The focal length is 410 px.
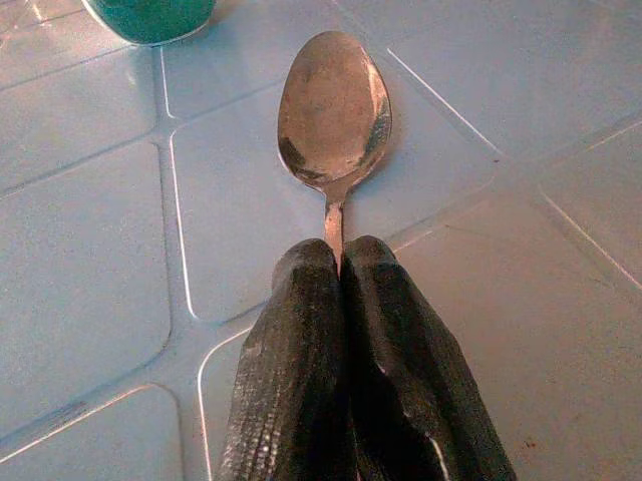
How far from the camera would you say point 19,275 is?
5.27 inches

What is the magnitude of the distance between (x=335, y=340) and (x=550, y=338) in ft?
0.20

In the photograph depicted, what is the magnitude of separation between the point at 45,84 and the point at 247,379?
0.866 ft

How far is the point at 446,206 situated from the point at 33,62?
296 mm

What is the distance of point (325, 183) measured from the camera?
132 mm

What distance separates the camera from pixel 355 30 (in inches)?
8.57

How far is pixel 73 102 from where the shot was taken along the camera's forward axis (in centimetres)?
21.8

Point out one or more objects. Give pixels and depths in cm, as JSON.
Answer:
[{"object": "spoon", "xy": [335, 111], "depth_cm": 14.1}]

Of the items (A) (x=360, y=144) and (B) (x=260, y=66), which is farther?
(B) (x=260, y=66)

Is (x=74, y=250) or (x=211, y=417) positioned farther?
(x=74, y=250)

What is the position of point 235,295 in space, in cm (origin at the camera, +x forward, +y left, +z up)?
(11.5, 2.4, -1.7)

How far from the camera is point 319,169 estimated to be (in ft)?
0.44

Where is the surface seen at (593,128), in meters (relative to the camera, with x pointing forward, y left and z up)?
(0.140, -0.095, 0.037)

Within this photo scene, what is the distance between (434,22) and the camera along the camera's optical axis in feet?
0.69

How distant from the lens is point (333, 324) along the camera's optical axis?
6.6cm

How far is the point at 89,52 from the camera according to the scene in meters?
0.27

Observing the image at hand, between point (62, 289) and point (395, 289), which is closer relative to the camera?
point (395, 289)

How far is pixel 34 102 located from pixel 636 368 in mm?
288
